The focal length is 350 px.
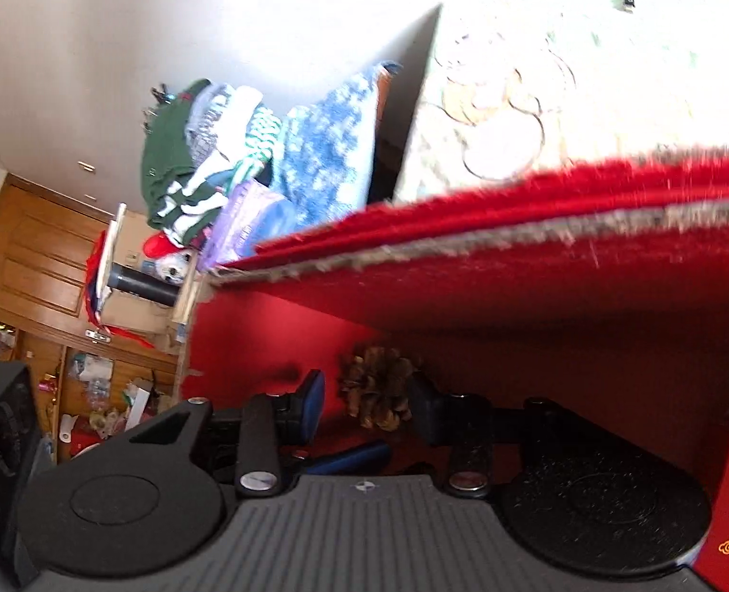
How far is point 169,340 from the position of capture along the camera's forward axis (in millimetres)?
965

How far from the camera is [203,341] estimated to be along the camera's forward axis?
0.496ft

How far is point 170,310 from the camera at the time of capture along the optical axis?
0.94m

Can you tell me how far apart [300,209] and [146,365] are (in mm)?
2052

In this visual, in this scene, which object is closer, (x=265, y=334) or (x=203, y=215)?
(x=265, y=334)

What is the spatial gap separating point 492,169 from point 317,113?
1.165 ft

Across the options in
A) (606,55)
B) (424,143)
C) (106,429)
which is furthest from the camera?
(106,429)

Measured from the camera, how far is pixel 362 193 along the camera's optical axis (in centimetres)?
35.1

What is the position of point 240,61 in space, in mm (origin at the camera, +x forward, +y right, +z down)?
(493, -218, -406)

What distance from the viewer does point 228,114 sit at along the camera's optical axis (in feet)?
1.50

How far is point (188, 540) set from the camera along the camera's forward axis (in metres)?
0.04

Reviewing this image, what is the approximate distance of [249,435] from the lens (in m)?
0.07

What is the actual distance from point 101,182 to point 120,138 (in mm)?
606

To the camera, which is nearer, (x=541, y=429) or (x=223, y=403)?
(x=541, y=429)

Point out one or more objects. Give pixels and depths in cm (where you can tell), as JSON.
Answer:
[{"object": "wooden cabinet", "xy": [31, 248]}, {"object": "cartoon blanket", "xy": [532, 100], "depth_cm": 19.1}, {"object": "brown pine cone", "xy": [377, 391]}]

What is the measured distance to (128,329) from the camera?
893 millimetres

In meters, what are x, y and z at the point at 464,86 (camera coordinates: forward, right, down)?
(0.242, 0.080, -0.168)

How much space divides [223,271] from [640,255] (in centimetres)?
14.0
